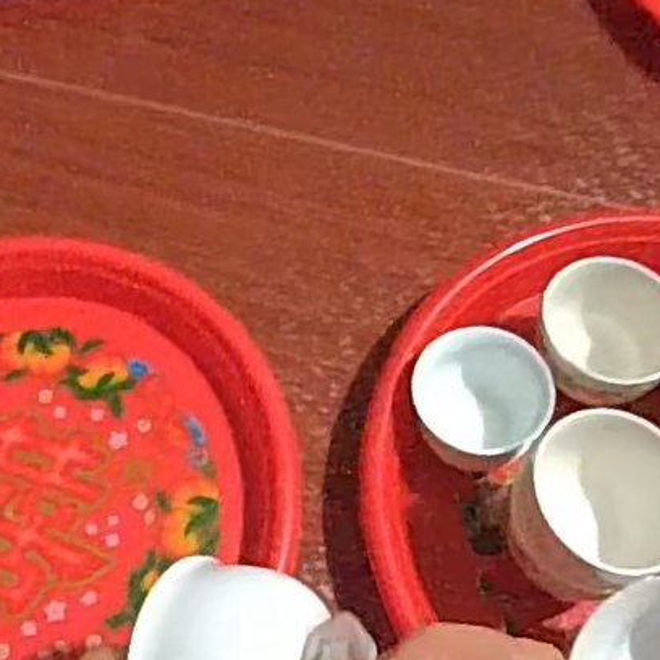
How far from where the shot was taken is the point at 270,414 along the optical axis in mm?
397

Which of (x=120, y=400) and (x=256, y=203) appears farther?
(x=256, y=203)

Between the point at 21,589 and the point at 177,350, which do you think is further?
the point at 177,350

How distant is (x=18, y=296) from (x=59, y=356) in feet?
0.11

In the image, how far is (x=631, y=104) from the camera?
0.50 m

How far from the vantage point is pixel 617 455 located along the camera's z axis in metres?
0.36

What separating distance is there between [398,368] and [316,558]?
8.4cm

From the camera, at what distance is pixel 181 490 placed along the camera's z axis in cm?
40.4

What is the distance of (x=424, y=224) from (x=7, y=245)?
200 mm

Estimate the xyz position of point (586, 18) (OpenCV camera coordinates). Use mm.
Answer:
(140, -171, 517)

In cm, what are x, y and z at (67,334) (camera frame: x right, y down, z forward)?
(-12.0, 0.1, 43.6)

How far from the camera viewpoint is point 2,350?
43.1cm

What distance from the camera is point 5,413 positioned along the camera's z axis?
0.42 m

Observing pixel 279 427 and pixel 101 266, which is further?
pixel 101 266

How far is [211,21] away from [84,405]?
0.789 feet

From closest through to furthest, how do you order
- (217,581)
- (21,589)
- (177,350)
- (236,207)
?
1. (217,581)
2. (21,589)
3. (177,350)
4. (236,207)

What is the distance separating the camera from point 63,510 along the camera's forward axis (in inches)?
15.72

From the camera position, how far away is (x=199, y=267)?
0.46 metres

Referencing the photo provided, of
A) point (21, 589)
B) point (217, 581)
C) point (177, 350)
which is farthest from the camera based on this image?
point (177, 350)

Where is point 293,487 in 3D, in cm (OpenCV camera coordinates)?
(-1.5, 6.2, 38.4)

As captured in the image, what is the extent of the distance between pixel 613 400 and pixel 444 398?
0.07 meters

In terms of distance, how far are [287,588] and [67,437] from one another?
6.99 inches

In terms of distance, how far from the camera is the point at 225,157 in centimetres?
49.0
